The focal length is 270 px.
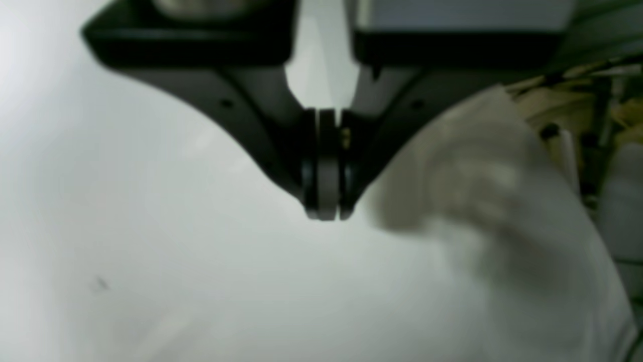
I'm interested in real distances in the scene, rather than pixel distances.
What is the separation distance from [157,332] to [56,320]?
1.84 inches

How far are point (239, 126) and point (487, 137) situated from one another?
20.9 cm

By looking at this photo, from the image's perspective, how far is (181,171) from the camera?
14.4 cm

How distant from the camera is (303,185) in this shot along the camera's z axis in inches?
3.90

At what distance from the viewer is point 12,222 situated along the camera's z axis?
0.396ft

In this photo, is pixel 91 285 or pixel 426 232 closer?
pixel 91 285

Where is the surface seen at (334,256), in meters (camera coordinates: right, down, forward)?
(0.008, 0.049, 0.177)

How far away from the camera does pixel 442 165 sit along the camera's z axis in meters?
0.20

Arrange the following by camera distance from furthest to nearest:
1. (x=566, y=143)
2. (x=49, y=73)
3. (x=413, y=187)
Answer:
(x=566, y=143) > (x=413, y=187) > (x=49, y=73)

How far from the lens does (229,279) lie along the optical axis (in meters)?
0.15

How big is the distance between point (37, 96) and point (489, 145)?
27.6cm

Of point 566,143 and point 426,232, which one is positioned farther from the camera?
point 566,143

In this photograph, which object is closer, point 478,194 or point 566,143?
point 478,194

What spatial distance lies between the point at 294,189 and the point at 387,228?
0.354ft

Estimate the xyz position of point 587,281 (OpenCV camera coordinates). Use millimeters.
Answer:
(264, 99, 267)

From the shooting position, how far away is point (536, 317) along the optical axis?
0.24 m

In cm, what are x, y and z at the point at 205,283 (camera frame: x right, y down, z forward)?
(-6.5, 5.7, 15.1)

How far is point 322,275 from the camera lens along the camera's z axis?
17.4cm

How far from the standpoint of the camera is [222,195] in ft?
0.50

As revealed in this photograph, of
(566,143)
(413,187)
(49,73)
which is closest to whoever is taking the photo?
(49,73)

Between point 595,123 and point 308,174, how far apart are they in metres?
2.00

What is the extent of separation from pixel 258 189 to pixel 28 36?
0.414 ft

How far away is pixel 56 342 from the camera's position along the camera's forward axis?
0.13 m
